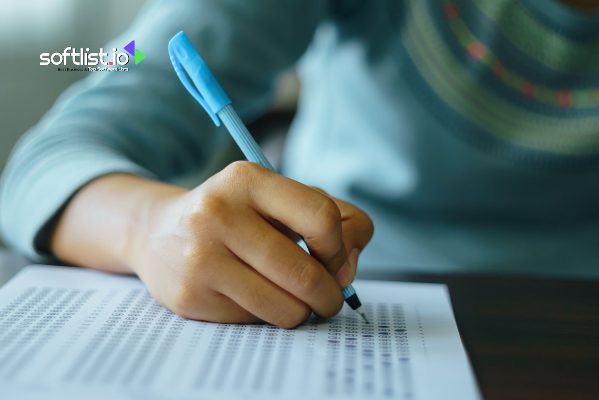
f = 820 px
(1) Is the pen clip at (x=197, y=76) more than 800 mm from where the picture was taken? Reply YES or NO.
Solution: NO
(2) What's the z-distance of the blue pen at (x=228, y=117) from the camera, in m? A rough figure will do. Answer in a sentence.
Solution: Measured from the camera, the blue pen at (x=228, y=117) is 0.35 m away.
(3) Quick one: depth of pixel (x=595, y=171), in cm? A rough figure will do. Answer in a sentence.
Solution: Pixel (x=595, y=171) has a depth from the camera of 49 cm.
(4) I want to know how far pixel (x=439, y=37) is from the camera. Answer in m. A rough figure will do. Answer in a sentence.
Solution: The range from the camera to pixel (x=439, y=37) is 0.50 m.
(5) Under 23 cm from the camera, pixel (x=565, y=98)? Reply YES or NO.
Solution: NO
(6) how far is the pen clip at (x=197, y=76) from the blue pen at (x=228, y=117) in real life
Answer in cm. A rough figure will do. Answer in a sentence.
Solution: The distance separating the blue pen at (x=228, y=117) and the pen clip at (x=197, y=76) is roughly 2 cm.
